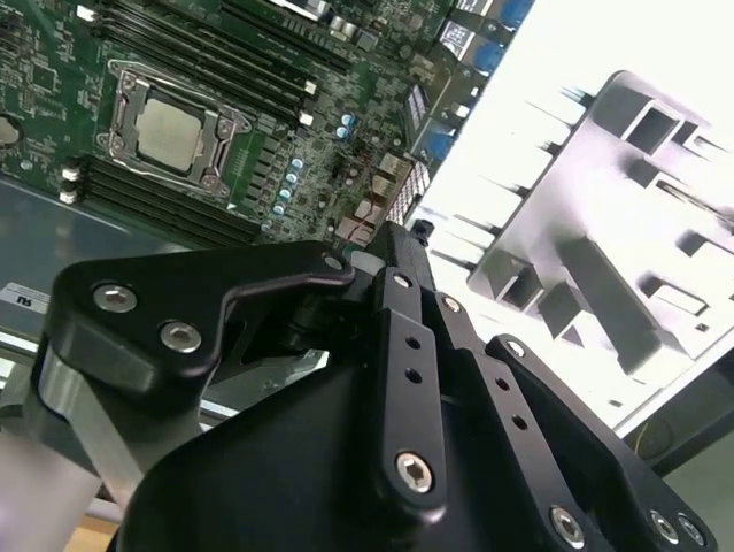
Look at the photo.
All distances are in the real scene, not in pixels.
What's the distance between the spot at (671, 281) and the spot at (136, 121)? A rough figure will do.
Answer:
457 millimetres.
how far away is the spot at (713, 377) from the camera in this shot
A rough figure will do.
Answer:
1554 millimetres.
Report the depth value at the spot at (31, 526). A rough figure will do.
Answer:
369 millimetres.
What depth does the camera see the spot at (136, 121) at? A rough figure will do.
Answer:
323 millimetres.
What's the distance between the spot at (547, 206) and the spot at (31, 526)? A rough figure will do.
Answer:
494 millimetres.
Out of the spot at (671, 281) and the spot at (153, 90), which one is the farther away?
Answer:
The spot at (671, 281).
So how far is the spot at (153, 90) from the spot at (293, 398)? A rough figure will do.
Answer:
310 millimetres.
